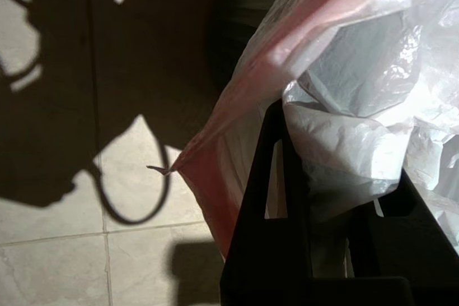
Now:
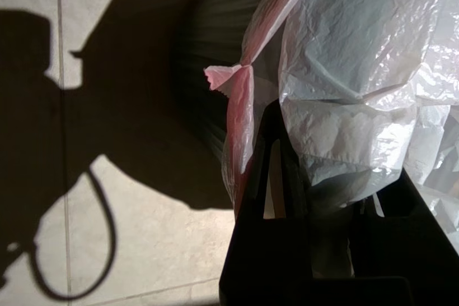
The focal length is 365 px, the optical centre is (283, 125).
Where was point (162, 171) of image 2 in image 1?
[192, 108]
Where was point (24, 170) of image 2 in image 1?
[57, 97]
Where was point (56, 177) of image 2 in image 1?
[88, 106]
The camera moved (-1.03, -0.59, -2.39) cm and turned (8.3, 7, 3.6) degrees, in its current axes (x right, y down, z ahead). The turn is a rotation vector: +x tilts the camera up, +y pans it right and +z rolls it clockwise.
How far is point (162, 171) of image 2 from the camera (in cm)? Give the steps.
Match in image 1: (192, 108)
Lens distortion: small
Corrected for the turn = (192, 108) rotated by (-8.3, -7, -3.6) degrees = (143, 169)
Shift in x = 143 - 162 = -19 px
Pixels from centre = 143 - 283 = -140 px
Depth = (focal length * move right - pixels from centre * move ahead) / shift = (365 * (-1.03) - (-140) * (-2.39)) / (-19) = (-375.95 - 334.6) / (-19) = -710.55 / (-19) = 37.4 cm
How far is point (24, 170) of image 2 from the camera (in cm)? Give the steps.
Match in image 1: (57, 97)
Lens distortion: small
Corrected for the turn = (57, 97) rotated by (-8.3, -7, -3.6) degrees = (-10, 167)
Shift in x = -10 - 24 = -34 px
Pixels from centre = -10 - 283 = -293 px
Depth = (focal length * move right - pixels from centre * move ahead) / shift = (365 * (-1.03) - (-293) * (-2.39)) / (-34) = (-375.95 - 700.27) / (-34) = -1076.22 / (-34) = 31.7 cm
